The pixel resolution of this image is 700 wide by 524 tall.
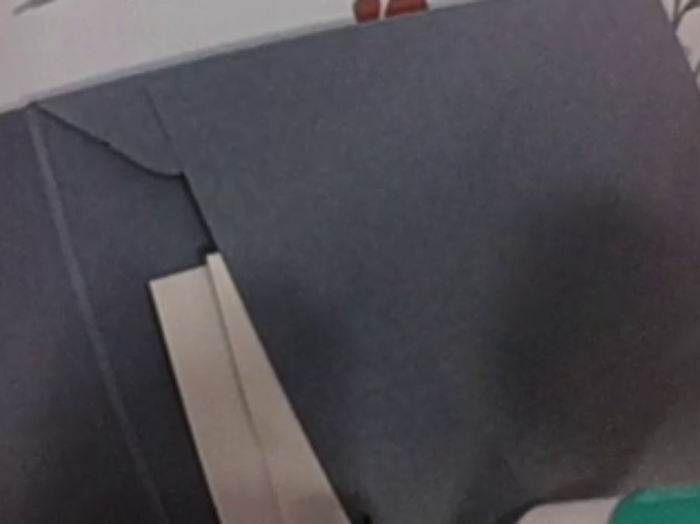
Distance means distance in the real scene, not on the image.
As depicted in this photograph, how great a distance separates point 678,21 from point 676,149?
0.089ft

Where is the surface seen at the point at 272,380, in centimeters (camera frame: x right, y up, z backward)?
(-1.0, -1.6, -9.8)

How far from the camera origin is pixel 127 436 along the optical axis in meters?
0.093

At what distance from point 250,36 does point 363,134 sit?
0.022m

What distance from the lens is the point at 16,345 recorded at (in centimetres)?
8.9

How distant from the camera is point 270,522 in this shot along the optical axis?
97 mm

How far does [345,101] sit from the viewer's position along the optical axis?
106 millimetres

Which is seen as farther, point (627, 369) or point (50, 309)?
point (627, 369)

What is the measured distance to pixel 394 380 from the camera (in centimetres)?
10.3

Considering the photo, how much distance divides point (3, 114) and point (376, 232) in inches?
2.11

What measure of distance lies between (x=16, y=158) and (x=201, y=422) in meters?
0.042

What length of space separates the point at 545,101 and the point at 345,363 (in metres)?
0.052

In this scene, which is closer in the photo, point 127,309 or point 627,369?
point 127,309

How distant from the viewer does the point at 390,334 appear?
0.341 feet

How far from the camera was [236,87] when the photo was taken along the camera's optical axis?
0.333 ft

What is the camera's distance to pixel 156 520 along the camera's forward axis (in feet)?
0.304

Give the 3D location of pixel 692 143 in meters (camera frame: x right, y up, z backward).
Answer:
(0.061, 0.020, -0.125)

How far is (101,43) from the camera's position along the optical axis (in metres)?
0.098

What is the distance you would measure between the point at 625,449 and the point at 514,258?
0.037m

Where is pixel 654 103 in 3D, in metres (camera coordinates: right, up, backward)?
(0.053, 0.027, -0.123)

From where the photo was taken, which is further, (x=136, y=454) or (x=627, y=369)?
(x=627, y=369)
